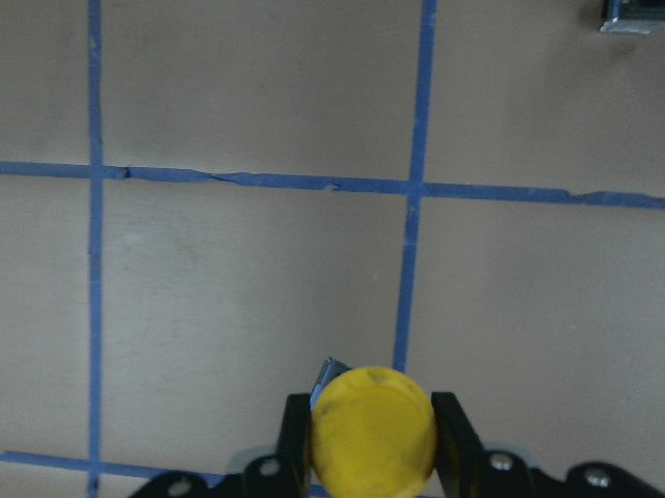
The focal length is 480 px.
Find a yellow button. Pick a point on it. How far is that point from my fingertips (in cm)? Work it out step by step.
Where the fingertips would meet: at (370, 422), depth ≈ 16.0 cm
Yellow button: at (372, 417), depth ≈ 14.2 cm
Forward = object depth - fingertip depth = 14.2 - 16.0 = -1.8 cm
Right of the fingertips ≈ -0.1 cm
Down from the fingertips ≈ -0.8 cm
Distance = √(forward² + right² + down²) = √((-1.8)² + (-0.1)² + (-0.8)²) = 2.0 cm
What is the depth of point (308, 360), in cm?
37.1
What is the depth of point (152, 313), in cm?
37.7
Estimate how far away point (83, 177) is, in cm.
36.7
